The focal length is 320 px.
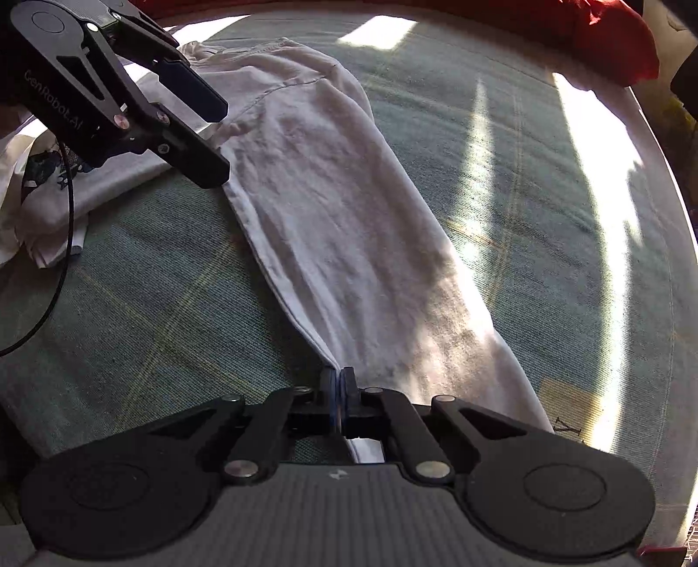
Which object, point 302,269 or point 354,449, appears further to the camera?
point 302,269

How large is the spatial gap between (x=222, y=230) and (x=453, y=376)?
0.569ft

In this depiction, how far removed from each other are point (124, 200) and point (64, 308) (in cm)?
10.6

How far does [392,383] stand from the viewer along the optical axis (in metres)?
0.154

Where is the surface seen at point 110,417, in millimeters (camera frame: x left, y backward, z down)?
(151, -166, 77)

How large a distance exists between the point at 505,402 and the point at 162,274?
8.84 inches

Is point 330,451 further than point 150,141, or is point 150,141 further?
point 330,451

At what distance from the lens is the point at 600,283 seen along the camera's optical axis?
7.70 inches

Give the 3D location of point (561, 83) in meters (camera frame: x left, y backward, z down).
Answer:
(-0.343, -0.325, -0.335)

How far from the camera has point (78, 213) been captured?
0.210 m

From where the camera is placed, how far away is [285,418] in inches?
3.26

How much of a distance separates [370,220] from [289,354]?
0.091m

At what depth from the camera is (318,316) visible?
168mm

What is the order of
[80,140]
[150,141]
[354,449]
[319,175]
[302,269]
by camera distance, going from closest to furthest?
[80,140] → [150,141] → [354,449] → [302,269] → [319,175]

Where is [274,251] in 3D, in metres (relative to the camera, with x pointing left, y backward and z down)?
(0.037, -0.187, -0.029)

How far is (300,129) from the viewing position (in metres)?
0.218

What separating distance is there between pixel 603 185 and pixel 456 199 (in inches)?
7.59

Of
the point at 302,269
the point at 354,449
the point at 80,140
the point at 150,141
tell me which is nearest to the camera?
the point at 80,140

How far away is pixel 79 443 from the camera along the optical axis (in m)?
0.159

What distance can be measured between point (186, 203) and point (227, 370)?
134 millimetres

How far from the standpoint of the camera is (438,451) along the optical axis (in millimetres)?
63

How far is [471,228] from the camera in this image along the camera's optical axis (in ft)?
0.697

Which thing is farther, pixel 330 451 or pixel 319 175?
pixel 319 175
